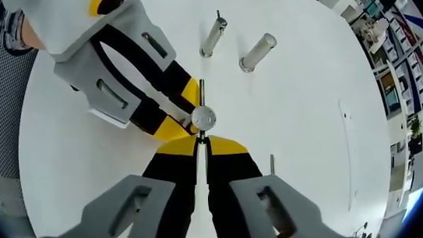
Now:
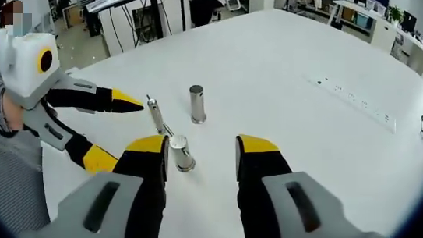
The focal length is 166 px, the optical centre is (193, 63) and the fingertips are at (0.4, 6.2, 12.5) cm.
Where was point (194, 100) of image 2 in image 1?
[259, 48]
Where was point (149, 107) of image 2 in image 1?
[217, 25]
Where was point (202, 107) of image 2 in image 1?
[259, 59]
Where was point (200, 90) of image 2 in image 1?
[273, 43]
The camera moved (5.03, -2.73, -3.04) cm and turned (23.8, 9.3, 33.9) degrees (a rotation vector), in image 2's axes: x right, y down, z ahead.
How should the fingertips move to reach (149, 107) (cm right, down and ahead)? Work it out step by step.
Match in image 1: (217, 25)
Lens distortion: small
Corrected for the turn = (217, 25) rotated by (-23.8, -9.3, -33.9) degrees = (186, 92)
Parallax in x = 186 - 149 = 37 px
Pixels from centre = 186 - 193 = -7 px
Depth = (focal length · move right - pixels from centre · move ahead) / parallax = (166 · 5.03 - (-7) · (-3.04)) / 37 = (834.98 - 21.28) / 37 = 813.7 / 37 = 22.0 cm
Right of the camera ≈ -6.0 cm
Down from the camera ≈ 6.0 cm
From the fingertips = (right, down, depth) - fingertips = (-6.0, 6.0, 22.0) - (0.4, 6.2, 12.5) = (-6.4, -0.2, 9.5) cm
Between the fingers? no
